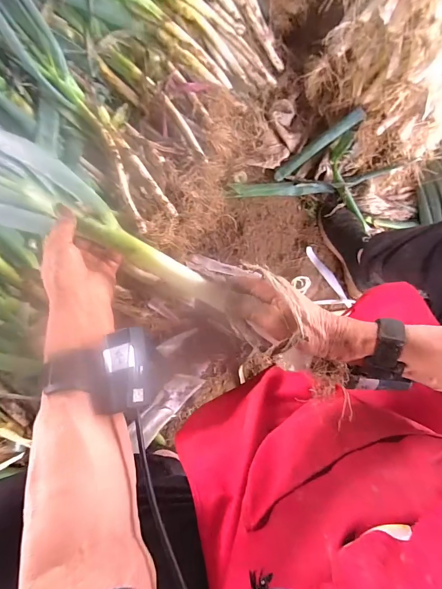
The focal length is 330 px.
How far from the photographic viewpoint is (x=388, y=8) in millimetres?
722

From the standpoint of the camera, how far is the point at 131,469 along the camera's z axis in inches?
11.01

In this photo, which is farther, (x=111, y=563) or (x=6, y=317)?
(x=6, y=317)

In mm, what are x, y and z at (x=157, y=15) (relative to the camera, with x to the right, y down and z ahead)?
(-146, -640, 756)

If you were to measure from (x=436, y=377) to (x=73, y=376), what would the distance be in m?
0.331

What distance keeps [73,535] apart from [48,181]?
0.386 metres

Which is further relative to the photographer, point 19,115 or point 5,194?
point 19,115

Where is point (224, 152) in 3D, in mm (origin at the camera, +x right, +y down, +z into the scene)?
(10, -353, 811)

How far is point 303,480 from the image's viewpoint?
1.158 feet

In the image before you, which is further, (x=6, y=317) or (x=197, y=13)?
(x=197, y=13)

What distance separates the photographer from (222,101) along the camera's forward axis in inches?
31.41

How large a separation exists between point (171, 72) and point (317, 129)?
1.274ft

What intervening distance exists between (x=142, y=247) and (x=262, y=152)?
0.603 meters

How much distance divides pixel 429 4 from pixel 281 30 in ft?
1.143

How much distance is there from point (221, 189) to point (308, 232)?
248 mm

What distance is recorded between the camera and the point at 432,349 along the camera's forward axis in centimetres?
29.3

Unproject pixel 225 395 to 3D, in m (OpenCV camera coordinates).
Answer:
(0.011, 0.236, 0.760)

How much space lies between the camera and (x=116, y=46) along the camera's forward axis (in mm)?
772

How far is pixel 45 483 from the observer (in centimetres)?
24.1

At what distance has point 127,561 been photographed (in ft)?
0.751

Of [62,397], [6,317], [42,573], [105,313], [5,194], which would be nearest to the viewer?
[42,573]

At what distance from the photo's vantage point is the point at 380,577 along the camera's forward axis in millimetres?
198

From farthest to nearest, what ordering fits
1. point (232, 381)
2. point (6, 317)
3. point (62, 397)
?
point (232, 381)
point (6, 317)
point (62, 397)
